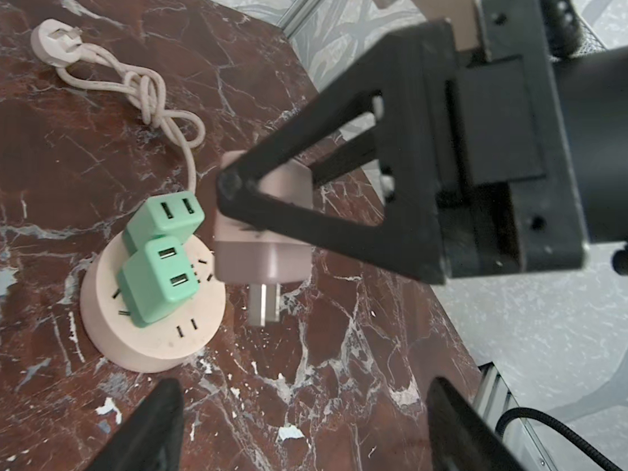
**Question:** If the image were rotated 180 degrees, which side would the green plug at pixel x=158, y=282 be on, left or right?
**Answer:** Right.

**Question:** In a selfie-style mirrored version of this photo, is the green plug on the left side?
**Answer:** No.

**Question:** Which vertical edge of the frame is the closest one to the beige round socket, left or right?
**Answer:** Left.

